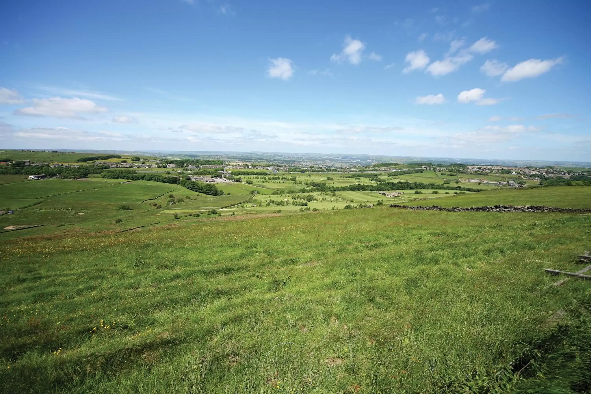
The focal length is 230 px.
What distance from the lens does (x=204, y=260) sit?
41.2 feet

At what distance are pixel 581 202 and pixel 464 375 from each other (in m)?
36.8

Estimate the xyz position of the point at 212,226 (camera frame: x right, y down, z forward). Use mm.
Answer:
(-9226, 3257, 25625)

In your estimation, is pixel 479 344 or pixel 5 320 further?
pixel 5 320

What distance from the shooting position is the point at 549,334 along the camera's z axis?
4707 millimetres

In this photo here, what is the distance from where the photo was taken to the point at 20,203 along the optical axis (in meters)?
59.3

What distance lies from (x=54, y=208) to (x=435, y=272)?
256 ft

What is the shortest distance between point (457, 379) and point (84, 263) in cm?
1636

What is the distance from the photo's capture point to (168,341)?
5926mm

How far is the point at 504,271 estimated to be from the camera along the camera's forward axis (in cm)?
932

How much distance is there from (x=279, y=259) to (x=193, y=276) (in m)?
4.54

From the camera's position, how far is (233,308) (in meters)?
7.59

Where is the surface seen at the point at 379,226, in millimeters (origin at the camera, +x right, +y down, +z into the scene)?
(7731, 2704, 21422)

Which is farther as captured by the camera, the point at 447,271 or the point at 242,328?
the point at 447,271

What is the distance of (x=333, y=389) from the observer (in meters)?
4.28

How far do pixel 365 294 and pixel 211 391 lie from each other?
5.71 m

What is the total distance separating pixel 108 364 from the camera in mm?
5016

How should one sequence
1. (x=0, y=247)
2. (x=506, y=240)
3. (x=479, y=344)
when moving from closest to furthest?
(x=479, y=344) → (x=506, y=240) → (x=0, y=247)

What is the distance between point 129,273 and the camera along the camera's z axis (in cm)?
1094

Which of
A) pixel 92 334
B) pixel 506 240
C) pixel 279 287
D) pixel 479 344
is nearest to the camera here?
pixel 479 344

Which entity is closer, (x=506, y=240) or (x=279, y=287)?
(x=279, y=287)

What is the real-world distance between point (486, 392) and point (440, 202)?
41.0m

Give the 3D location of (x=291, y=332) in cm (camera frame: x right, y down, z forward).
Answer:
(-12, 359, 613)
